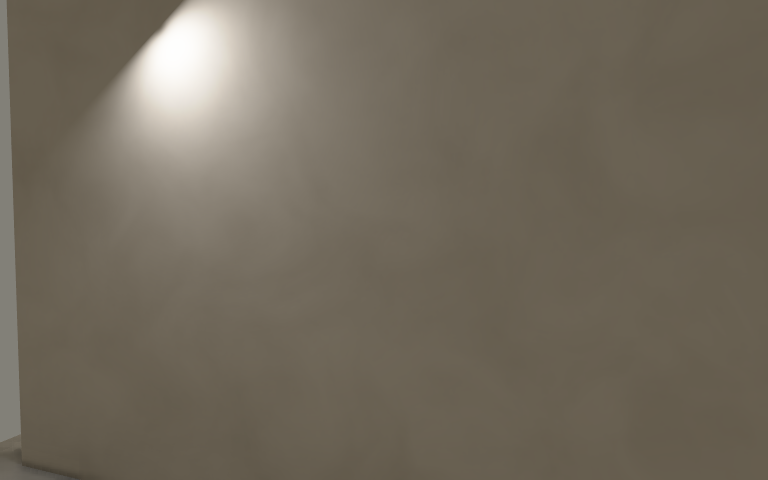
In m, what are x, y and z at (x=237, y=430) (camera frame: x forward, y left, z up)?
(2.202, 0.498, -0.647)

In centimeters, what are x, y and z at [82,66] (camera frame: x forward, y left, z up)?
(231.9, 107.9, 62.1)

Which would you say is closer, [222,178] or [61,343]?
[222,178]

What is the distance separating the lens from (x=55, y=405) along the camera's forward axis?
250.1 cm

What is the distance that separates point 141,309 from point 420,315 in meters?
1.04

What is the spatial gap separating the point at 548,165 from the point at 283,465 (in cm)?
128.8

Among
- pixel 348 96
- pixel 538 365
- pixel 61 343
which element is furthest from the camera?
pixel 61 343

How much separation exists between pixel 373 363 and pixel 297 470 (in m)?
0.47

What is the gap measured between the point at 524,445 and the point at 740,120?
1031 mm

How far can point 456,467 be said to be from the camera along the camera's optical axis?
1927 mm

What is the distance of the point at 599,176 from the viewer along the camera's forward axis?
1716 mm

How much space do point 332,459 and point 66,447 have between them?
114.3cm

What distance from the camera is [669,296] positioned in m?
1.68

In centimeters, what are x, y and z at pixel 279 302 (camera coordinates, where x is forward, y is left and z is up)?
(210.2, 33.9, -20.3)

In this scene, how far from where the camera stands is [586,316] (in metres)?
1.76

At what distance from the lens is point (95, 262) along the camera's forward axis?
2.37 meters

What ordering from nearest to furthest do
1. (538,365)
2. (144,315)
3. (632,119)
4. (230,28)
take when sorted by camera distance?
(632,119), (538,365), (230,28), (144,315)

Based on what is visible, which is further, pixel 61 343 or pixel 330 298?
pixel 61 343

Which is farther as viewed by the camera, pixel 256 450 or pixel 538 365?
pixel 256 450

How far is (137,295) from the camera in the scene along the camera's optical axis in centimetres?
231.2

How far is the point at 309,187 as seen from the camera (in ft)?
6.66

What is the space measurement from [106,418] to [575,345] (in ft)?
5.66

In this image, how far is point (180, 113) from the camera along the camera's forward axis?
2.18 m
